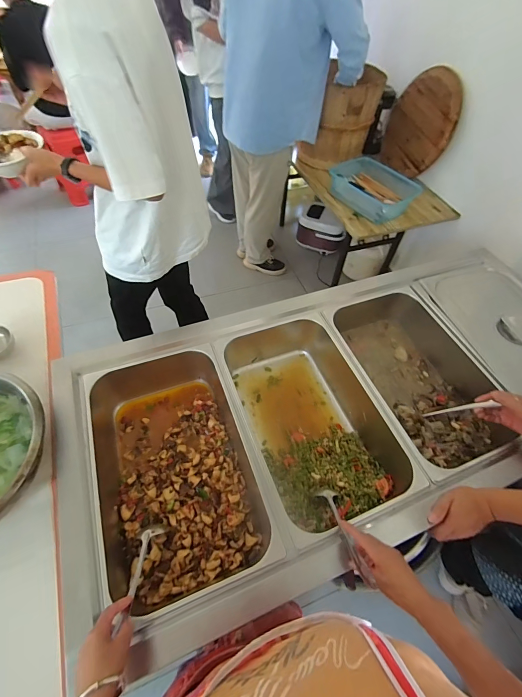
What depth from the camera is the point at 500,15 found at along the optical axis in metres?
1.16

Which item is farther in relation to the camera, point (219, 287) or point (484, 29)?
point (219, 287)

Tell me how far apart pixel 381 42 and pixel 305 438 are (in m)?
2.02

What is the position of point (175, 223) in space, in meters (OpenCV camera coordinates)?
(-0.248, -0.362, 0.939)

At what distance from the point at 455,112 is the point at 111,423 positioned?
1.70 m

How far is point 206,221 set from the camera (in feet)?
3.54

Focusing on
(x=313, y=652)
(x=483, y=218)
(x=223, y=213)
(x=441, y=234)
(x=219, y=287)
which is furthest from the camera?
(x=219, y=287)

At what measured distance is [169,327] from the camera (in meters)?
1.39

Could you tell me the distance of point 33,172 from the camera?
0.77 metres

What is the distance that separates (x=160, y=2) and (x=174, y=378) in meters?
2.27

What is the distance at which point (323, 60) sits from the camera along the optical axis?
1188 mm

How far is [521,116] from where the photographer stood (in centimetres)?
123.0

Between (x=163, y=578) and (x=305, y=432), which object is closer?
(x=163, y=578)

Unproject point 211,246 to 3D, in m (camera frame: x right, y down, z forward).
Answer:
(-0.362, -0.745, 2.369)

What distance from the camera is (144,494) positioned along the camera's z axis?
0.71 meters

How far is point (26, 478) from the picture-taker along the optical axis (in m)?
0.58

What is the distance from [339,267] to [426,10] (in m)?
1.13

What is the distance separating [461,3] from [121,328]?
6.067 feet

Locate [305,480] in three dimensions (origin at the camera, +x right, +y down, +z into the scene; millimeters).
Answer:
(101, 304, 744)

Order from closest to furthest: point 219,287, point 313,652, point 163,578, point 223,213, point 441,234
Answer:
point 313,652
point 163,578
point 441,234
point 223,213
point 219,287

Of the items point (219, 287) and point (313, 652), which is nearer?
point (313, 652)

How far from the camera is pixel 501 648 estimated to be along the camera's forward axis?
40.13 inches

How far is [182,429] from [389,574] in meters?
0.54
